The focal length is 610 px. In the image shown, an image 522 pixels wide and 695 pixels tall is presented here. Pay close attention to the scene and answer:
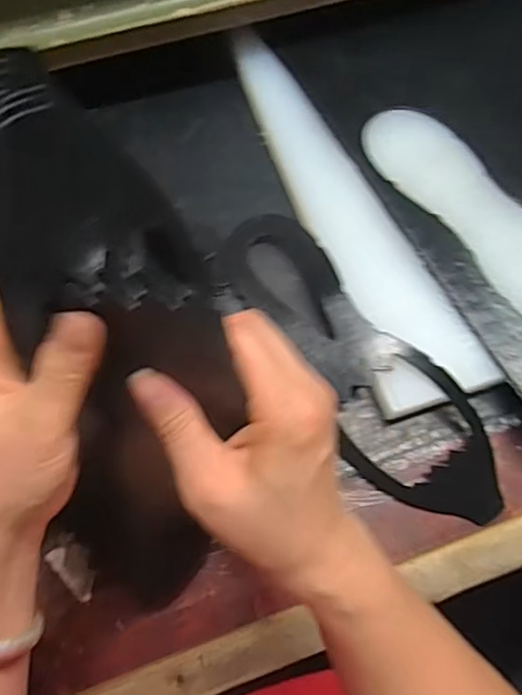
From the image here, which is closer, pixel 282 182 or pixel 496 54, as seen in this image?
pixel 282 182

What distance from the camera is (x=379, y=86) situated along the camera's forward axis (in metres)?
0.597

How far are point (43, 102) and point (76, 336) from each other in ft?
0.284

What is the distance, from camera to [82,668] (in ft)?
1.360

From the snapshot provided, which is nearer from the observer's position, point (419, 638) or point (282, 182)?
point (419, 638)

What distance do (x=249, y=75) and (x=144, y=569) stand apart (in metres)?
0.440

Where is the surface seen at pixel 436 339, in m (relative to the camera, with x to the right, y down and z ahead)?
(0.137, -0.004, 0.478)

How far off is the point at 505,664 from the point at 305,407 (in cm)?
112.8

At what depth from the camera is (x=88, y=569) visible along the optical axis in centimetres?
43.2

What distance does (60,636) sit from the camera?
42.5cm

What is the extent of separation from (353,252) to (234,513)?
0.312 metres

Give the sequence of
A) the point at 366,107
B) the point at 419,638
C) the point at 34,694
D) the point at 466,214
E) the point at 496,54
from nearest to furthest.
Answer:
the point at 419,638 → the point at 34,694 → the point at 466,214 → the point at 366,107 → the point at 496,54

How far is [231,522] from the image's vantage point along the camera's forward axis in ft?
0.798

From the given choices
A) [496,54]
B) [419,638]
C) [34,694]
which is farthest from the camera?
[496,54]

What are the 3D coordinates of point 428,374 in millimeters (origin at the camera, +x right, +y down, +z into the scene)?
(129, 23, 468)

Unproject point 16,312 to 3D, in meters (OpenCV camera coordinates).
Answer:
(-0.099, -0.013, 0.247)

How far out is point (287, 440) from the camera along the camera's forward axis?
9.39 inches

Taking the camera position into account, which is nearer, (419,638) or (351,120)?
(419,638)

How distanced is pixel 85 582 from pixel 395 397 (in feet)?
0.881

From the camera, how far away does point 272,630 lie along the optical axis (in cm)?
40.2

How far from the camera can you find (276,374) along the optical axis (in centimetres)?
24.0

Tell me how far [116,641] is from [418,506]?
0.796 feet

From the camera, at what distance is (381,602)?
27.7cm
